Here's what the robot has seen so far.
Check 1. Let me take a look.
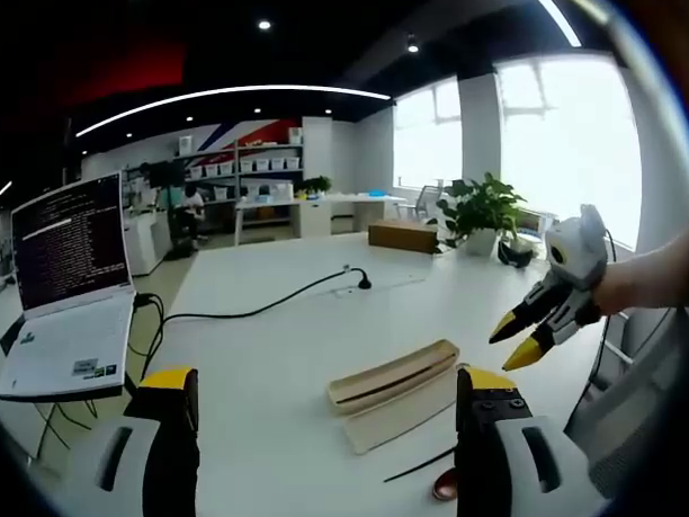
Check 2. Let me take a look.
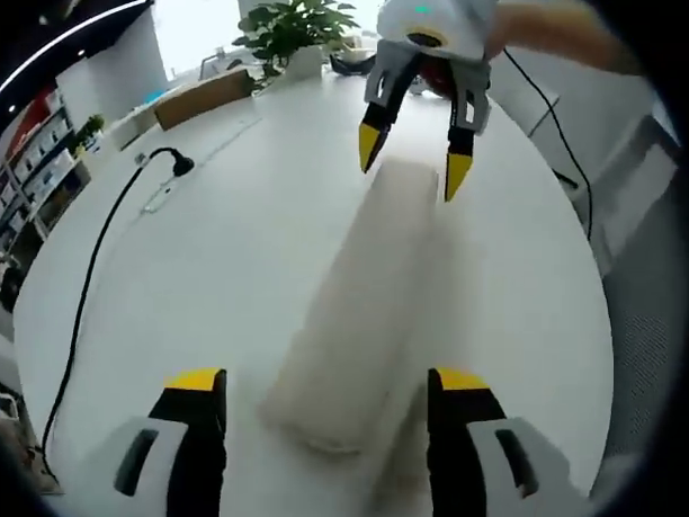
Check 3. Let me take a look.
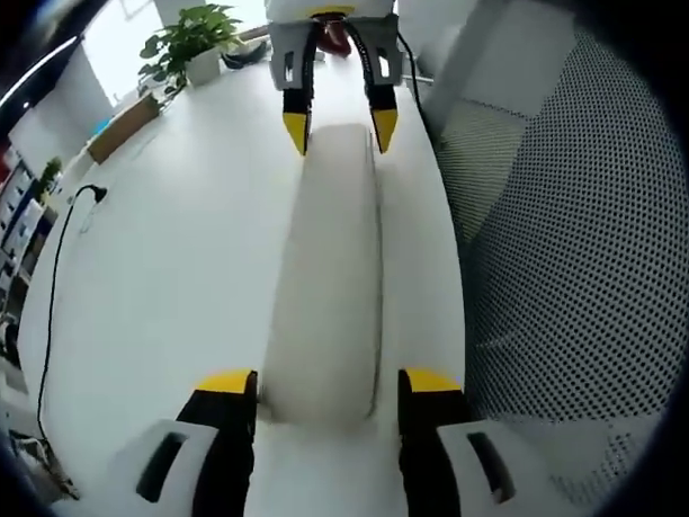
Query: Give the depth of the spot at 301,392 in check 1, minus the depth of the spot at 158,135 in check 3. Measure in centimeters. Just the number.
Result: -6
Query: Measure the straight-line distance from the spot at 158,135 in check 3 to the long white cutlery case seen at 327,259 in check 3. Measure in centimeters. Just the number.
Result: 57
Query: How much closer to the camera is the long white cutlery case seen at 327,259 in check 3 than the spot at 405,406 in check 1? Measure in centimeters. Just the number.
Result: 16
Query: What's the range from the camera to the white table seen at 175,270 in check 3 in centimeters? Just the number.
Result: 17
